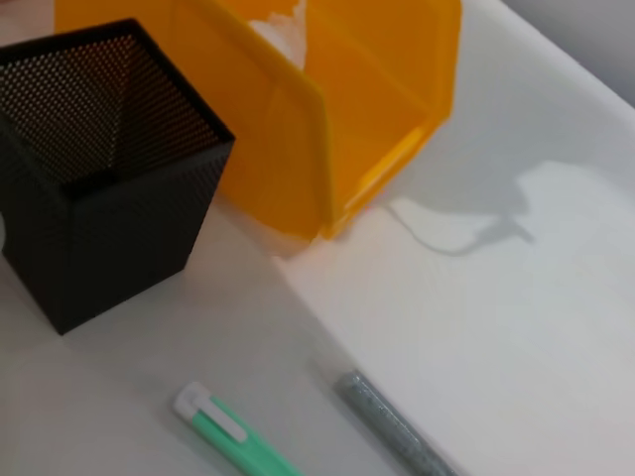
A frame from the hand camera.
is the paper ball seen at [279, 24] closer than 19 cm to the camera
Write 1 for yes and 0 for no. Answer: 0
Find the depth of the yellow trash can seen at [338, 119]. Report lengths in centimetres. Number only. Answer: 41.6
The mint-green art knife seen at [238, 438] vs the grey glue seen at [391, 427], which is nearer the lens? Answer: mint-green art knife
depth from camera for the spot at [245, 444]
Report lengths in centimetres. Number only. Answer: 27.7
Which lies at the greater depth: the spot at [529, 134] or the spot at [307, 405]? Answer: spot at [529, 134]
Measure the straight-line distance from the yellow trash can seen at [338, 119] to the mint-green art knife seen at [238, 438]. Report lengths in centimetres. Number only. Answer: 22.9
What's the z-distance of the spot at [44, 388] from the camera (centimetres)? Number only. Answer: 26.9
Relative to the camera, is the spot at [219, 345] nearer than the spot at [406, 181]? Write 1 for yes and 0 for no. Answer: 1
